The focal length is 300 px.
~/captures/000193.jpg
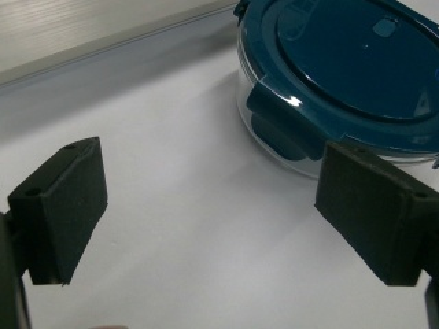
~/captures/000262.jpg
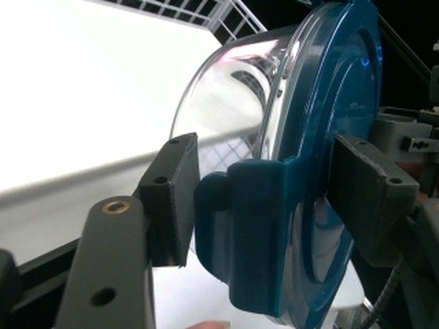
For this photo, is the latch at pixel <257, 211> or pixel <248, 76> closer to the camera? latch at pixel <257, 211>
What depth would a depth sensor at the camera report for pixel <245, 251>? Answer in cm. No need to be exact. 10
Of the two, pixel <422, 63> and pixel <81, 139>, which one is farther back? pixel <422, 63>
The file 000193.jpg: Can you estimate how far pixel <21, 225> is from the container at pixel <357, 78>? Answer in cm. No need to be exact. 17
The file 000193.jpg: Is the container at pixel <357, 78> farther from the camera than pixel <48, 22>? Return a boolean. false
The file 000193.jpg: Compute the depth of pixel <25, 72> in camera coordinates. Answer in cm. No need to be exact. 19
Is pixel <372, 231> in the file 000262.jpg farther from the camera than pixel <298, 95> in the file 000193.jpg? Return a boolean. false
